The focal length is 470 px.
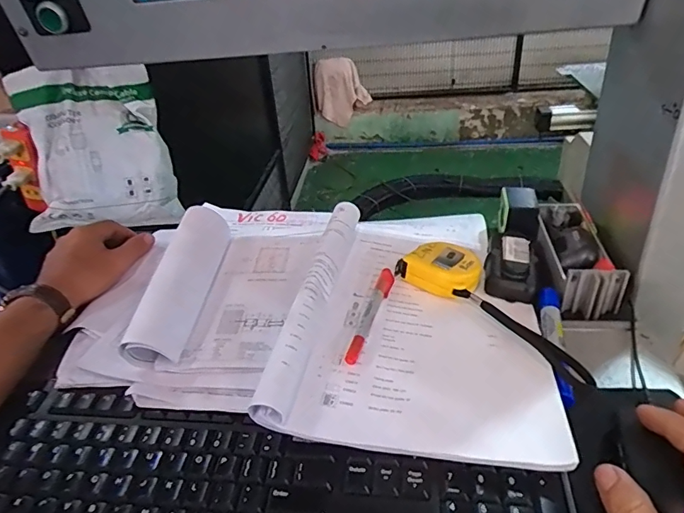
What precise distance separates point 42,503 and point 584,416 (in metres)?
0.395

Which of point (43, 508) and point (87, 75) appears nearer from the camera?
point (43, 508)

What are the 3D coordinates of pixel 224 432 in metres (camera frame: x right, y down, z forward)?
(-0.088, 0.132, 0.353)

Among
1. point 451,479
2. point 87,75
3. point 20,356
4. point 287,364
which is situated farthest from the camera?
point 87,75

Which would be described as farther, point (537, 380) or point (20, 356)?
point (20, 356)

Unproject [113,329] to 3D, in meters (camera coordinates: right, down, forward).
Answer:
(-0.218, 0.070, 0.447)

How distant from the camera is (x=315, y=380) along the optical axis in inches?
14.26

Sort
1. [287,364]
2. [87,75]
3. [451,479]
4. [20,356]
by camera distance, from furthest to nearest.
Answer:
[87,75]
[20,356]
[287,364]
[451,479]

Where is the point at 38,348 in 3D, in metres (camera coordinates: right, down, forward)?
(-0.291, 0.089, 0.449)

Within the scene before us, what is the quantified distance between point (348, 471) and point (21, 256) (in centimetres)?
99.0

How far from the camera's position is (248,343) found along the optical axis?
417mm

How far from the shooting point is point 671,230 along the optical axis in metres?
0.430

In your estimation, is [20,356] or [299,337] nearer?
[299,337]

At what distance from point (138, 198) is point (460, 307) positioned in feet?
1.983

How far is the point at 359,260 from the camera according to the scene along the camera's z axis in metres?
0.516

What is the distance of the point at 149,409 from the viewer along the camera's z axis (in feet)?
1.239

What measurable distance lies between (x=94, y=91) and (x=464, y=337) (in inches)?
30.59

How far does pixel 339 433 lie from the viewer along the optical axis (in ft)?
1.073

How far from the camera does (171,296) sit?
44.8cm

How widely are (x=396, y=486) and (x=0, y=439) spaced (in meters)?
0.316

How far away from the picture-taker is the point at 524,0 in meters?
0.430

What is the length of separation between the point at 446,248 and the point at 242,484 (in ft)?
0.946

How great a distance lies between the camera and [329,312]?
0.418 m
